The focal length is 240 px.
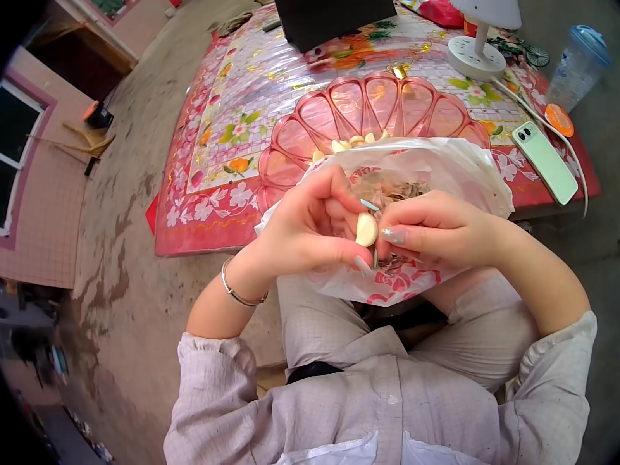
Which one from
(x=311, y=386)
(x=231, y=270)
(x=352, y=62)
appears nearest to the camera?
(x=231, y=270)

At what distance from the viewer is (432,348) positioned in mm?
367

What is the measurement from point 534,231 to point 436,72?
22.12 inches

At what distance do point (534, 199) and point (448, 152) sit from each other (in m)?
0.243

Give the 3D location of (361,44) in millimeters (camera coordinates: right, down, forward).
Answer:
(105, -423, 405)

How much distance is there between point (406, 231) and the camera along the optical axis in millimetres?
154

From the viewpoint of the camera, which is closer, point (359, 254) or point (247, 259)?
point (359, 254)

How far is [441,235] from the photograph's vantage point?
0.143 m

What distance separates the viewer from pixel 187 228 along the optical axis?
1.437ft

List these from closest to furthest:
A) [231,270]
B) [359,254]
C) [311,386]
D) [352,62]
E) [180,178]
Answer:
[359,254], [231,270], [311,386], [352,62], [180,178]

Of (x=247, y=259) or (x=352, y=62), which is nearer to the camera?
(x=247, y=259)

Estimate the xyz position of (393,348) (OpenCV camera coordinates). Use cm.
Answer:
(15.0, 21.7, 38.9)

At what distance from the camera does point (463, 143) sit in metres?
0.154

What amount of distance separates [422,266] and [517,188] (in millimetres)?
233

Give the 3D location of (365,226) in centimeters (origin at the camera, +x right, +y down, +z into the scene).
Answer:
(3.9, -0.4, 16.5)

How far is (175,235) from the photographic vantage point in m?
0.446

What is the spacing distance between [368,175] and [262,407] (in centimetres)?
31.3

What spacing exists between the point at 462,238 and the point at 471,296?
24.0cm

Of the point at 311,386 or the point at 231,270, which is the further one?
the point at 311,386

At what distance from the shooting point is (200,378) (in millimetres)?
222

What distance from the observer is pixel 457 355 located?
29.9 centimetres

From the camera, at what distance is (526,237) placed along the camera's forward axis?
0.146m

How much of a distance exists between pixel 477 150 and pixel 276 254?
18.4cm
